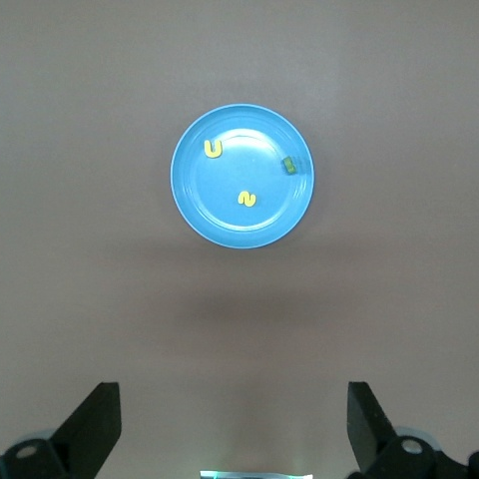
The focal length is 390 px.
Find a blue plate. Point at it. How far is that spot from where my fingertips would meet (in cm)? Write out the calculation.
Where the fingertips would meet: at (235, 390), depth: about 16.4 cm
Blue plate: at (241, 197), depth: about 55.6 cm
Forward = object depth - fingertip depth = 55.6 - 16.4 = 39.2 cm
Right of the fingertips: about -1.5 cm
Down from the fingertips: about -12.9 cm
Straight-line distance = sqrt(forward^2 + right^2 + down^2) = sqrt(39.2^2 + (-1.5)^2 + (-12.9)^2) = 41.3 cm
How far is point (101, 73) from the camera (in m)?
0.528
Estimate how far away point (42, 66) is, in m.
0.527
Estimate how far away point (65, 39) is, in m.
0.520
